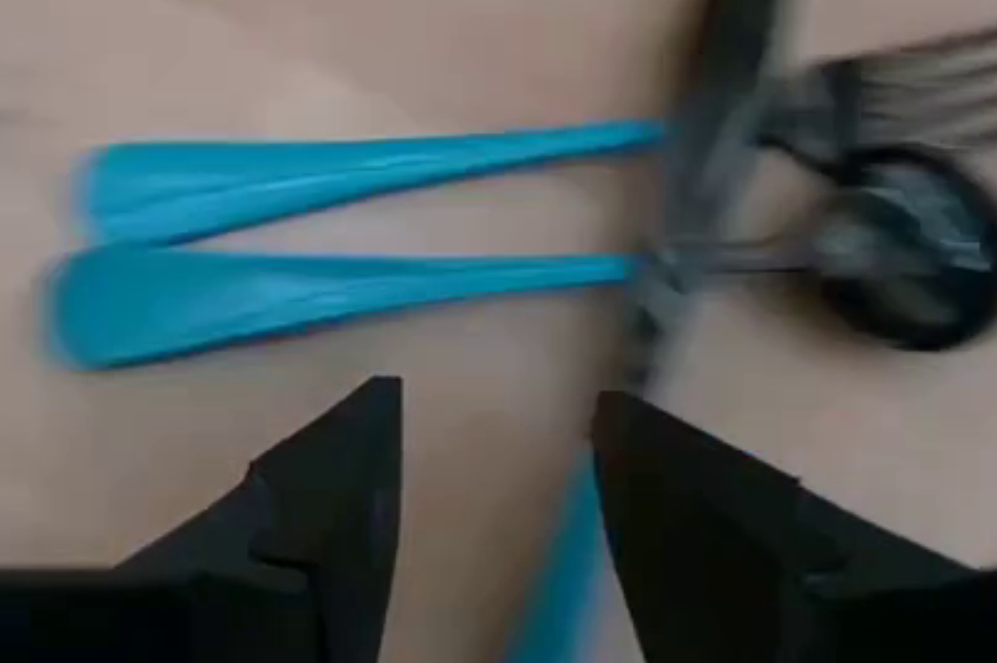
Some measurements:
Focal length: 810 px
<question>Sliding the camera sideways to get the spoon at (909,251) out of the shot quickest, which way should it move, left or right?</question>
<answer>left</answer>
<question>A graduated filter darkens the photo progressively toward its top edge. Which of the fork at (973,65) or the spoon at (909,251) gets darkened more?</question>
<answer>the fork</answer>
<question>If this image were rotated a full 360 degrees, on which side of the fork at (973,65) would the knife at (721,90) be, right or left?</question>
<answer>left</answer>
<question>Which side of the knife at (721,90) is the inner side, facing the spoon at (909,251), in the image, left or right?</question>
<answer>right</answer>
